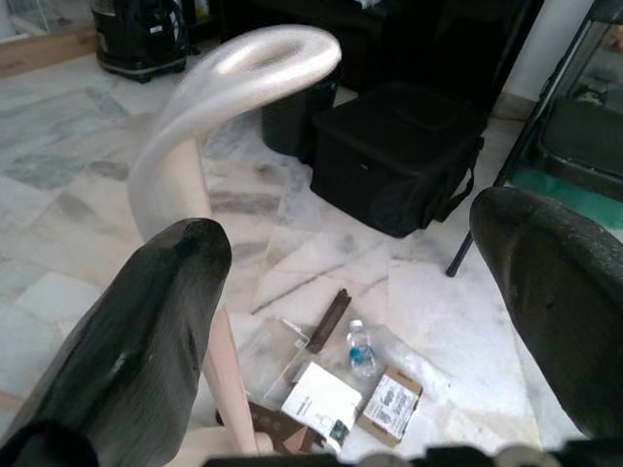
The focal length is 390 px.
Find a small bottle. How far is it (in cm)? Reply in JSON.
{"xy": [362, 354], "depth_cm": 80.4}
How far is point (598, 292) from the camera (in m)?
0.060
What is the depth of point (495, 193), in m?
0.094
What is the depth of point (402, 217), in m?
1.032
